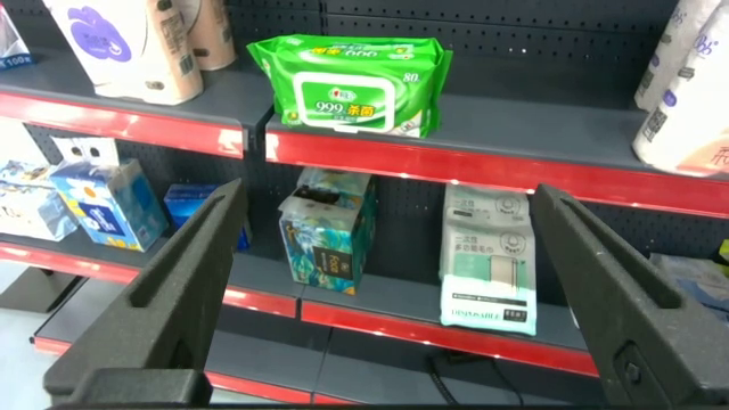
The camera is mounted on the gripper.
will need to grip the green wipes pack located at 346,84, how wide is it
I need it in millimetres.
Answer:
107
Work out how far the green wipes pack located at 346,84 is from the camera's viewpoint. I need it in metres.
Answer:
0.401
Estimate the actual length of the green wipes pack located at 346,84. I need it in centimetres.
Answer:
19.4
